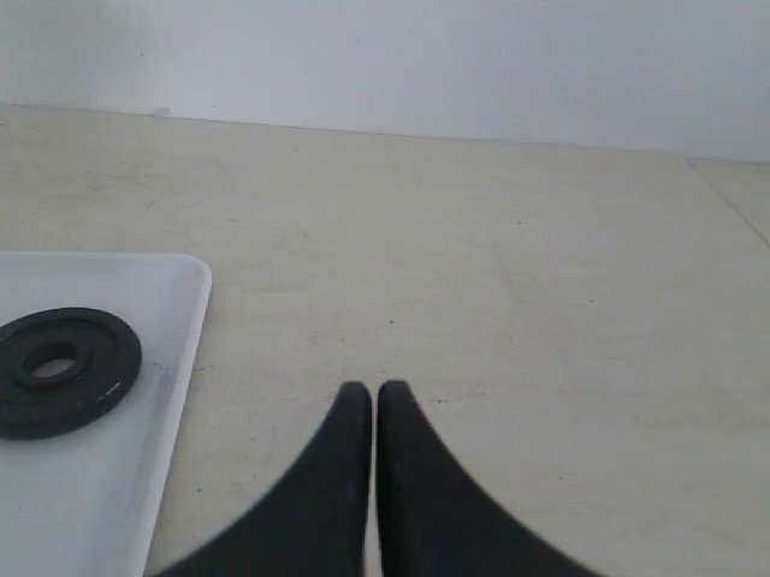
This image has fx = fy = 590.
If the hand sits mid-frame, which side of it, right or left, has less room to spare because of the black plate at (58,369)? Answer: Left
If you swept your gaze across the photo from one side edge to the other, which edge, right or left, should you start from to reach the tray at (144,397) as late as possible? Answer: Right
